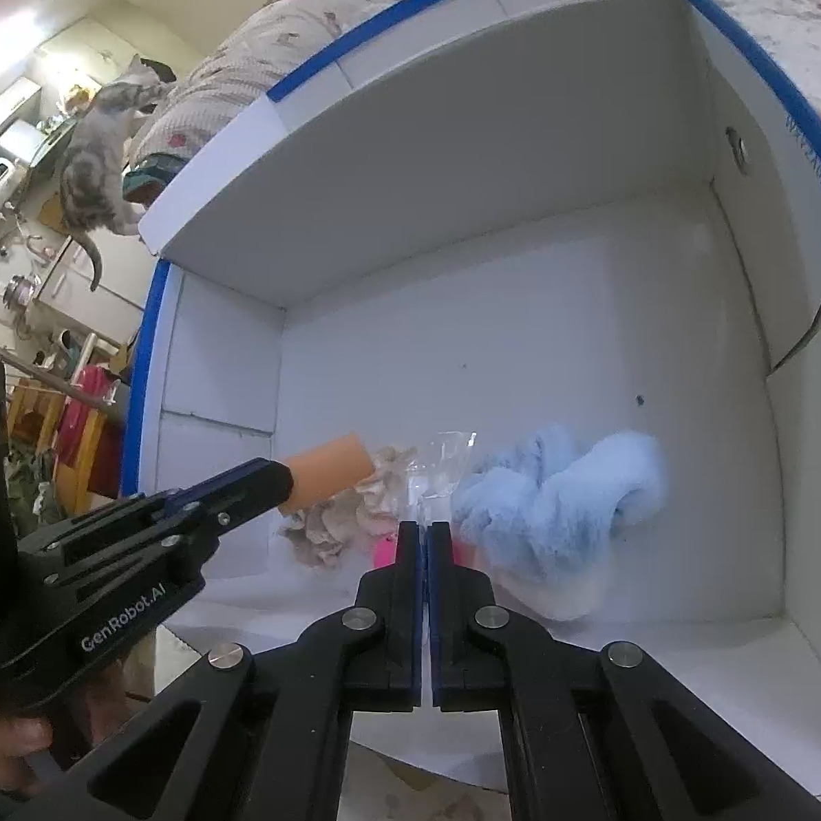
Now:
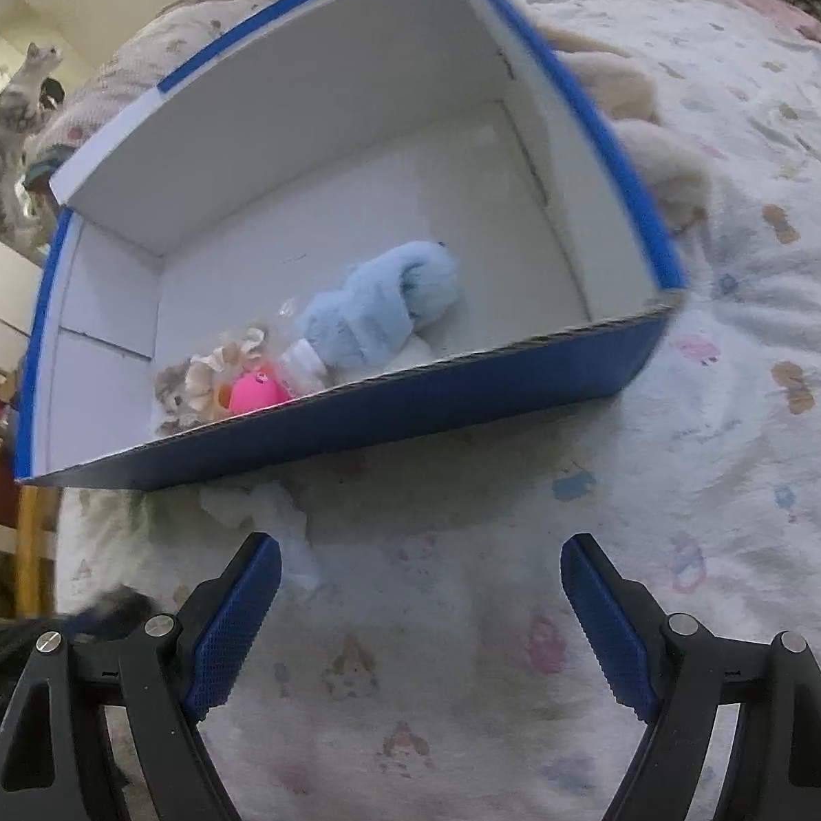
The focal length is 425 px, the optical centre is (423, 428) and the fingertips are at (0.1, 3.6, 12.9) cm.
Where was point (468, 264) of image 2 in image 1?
[675, 453]
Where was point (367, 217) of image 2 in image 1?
[546, 334]
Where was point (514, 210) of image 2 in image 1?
[732, 371]
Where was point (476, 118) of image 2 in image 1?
[681, 205]
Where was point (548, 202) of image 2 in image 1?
[770, 367]
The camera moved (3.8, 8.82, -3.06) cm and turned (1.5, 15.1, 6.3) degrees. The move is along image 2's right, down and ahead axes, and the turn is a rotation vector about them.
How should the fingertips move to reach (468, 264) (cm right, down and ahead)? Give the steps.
Match in image 1: (675, 453)
Lens distortion: large, but it mostly cancels out here
Without the rotation = (675, 453) rotated by (-1.5, -15.1, -6.3) degrees = (543, 442)
Parallax in y = 442 - 264 = 178 px
Pixels from centre = 442 - 428 = 14 px
Depth = (focal length * move down - pixels from centre * move ahead) / parallax = (425 * 8.82 - 14 * (-3.06)) / 178 = (3748.5 - (-42.84)) / 178 = 3791.34 / 178 = 21.3 cm
Right of the camera ≈ 2.4 cm
Down from the camera ≈ -8.7 cm
From the fingertips = (right, down, depth) - fingertips = (2.4, -8.7, 21.3) - (0.1, 3.6, 12.9) = (2.3, -12.3, 8.4) cm
Between the fingers? no
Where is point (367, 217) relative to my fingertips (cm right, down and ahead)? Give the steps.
Match in image 1: (546, 334)
Lens distortion: too large to triangulate
Estimated depth ≈ 24.5 cm
Right of the camera ≈ -3.6 cm
Down from the camera ≈ -13.4 cm
From the fingertips = (right, down, depth) - fingertips = (-3.6, -13.4, 24.5) - (0.1, 3.6, 12.9) = (-3.7, -17.0, 11.6) cm
Between the fingers? no
